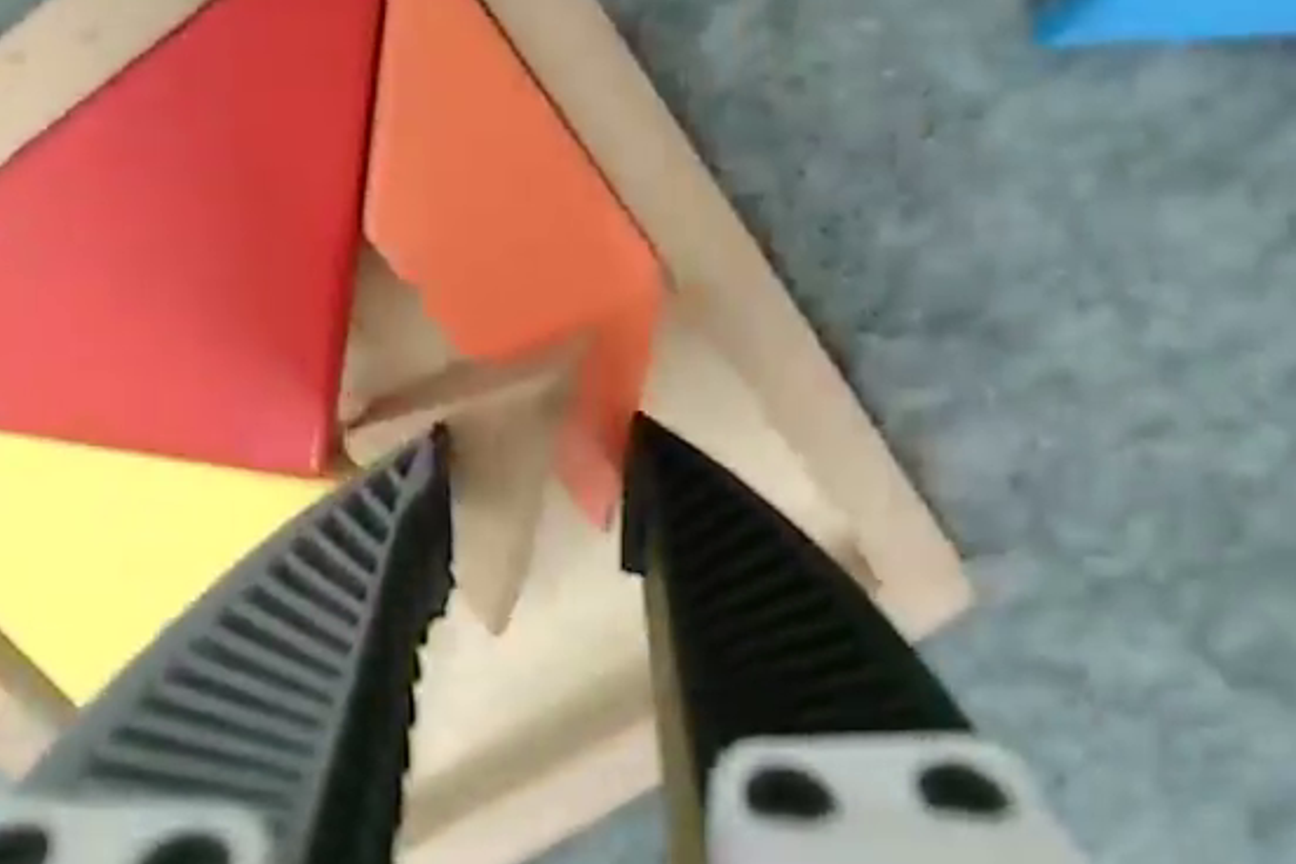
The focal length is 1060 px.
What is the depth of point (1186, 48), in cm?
12.2
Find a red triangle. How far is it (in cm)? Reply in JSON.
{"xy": [153, 257], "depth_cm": 12.0}
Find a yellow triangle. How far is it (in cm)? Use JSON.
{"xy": [59, 541], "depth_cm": 13.2}
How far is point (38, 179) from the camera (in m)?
0.12
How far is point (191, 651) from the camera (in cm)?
9.0
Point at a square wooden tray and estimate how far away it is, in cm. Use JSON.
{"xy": [750, 329], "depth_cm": 12.7}
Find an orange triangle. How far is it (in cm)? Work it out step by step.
Location: (491, 203)
Endpoints: (405, 278), (586, 152)
Span in pixels = sqrt((586 - 405)**2 + (278 - 152)**2) = 221 px
Actual span ~ 2.6 cm
Depth = focal length * actual span / span in pixels = 1060 * 2.6 / 221 = 12.5 cm
